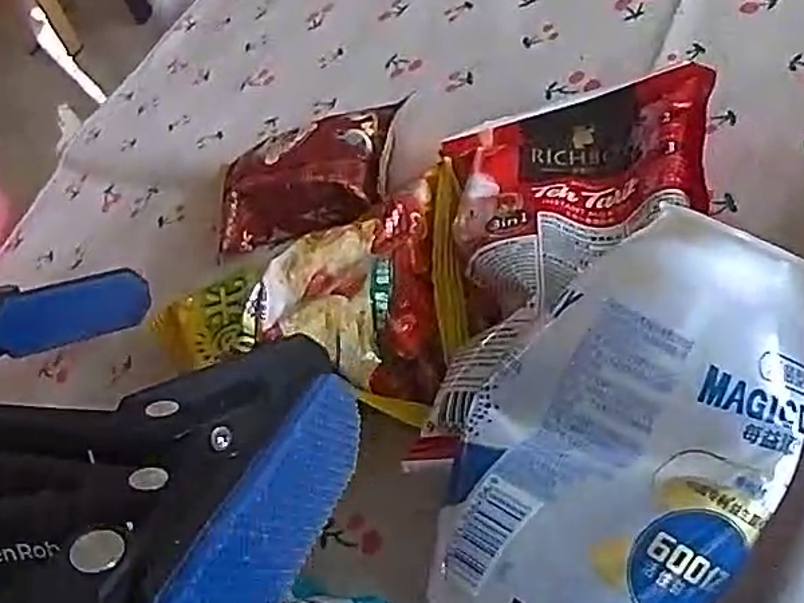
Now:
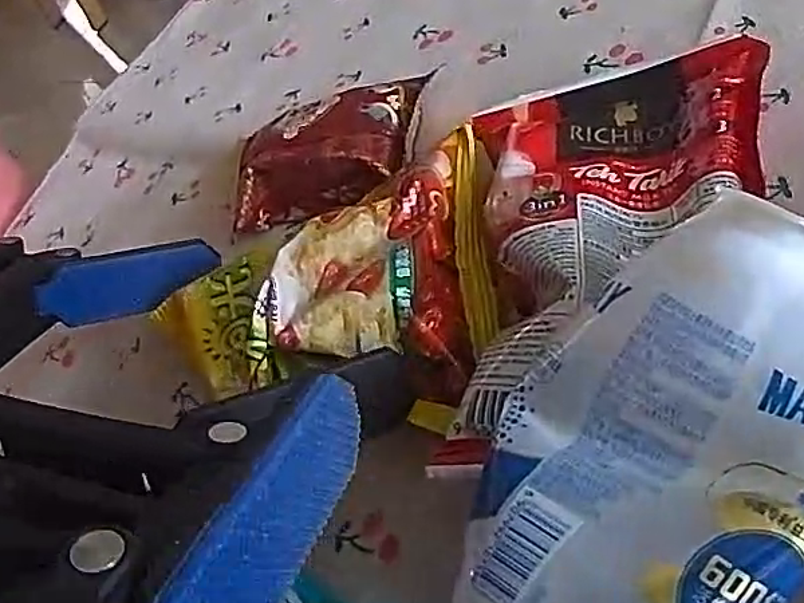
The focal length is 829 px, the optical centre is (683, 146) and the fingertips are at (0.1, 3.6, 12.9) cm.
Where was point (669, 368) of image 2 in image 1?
[616, 366]
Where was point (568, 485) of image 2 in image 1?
[529, 473]
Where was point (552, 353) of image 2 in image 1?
[514, 355]
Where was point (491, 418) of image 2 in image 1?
[460, 416]
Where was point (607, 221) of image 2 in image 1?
[565, 237]
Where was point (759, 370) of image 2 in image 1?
[697, 366]
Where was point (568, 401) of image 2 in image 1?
[529, 398]
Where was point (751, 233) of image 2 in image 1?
[690, 244]
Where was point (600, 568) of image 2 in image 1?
[559, 545]
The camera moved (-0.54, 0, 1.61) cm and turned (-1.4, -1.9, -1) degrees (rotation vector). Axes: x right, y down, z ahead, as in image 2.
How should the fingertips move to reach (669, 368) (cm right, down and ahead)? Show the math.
Same point in image 1: (616, 366)
Lens distortion: too large to triangulate
Depth ≈ 13.0 cm
Right of the camera = (x − centre x) × depth / focal length = (669 − 683) × 13.0 / 829 = -0.2 cm
Down from the camera = (y − centre y) × depth / focal length = (368 − 146) × 13.0 / 829 = 3.5 cm
Offset = (right, down, depth) − fingertips = (-0.2, 3.5, 13.0) − (0.1, 3.6, 12.9) = (-0.3, -0.1, 0.1) cm
If I closed now, would that point be between the fingertips? yes
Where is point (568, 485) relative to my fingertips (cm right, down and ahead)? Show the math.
Same point in image 1: (529, 473)
Lens distortion: large, but it has little effect on this depth
Without the rotation = (529, 473) rotated by (1.4, 1.9, 1) degrees = (553, 446)
Disparity in y = 446 − 485 = -39 px
Pixels from centre = 446 − 146 = 300 px
Depth = (focal length × move down − pixels from centre × move ahead) / disparity = (829 × 0 − 300 × 1.61) / (-39) = (0 − 483) / (-39) = -483 / (-39) = 12.4 cm
Right of the camera ≈ -1.8 cm
Down from the camera ≈ 5.4 cm
Offset = (right, down, depth) − fingertips = (-1.8, 5.4, 12.4) − (0.1, 3.6, 12.9) = (-1.9, 1.8, -0.5) cm
If I closed now, would that point be between the fingertips? maybe
